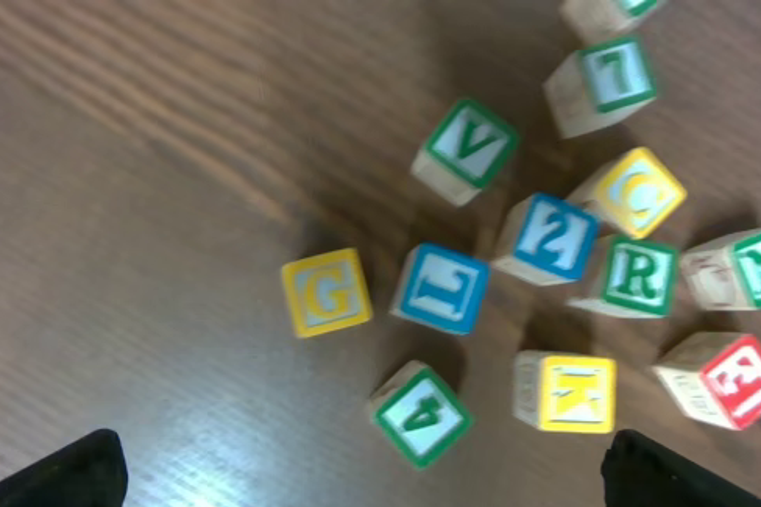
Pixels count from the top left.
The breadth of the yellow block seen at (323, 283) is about 3.1 cm.
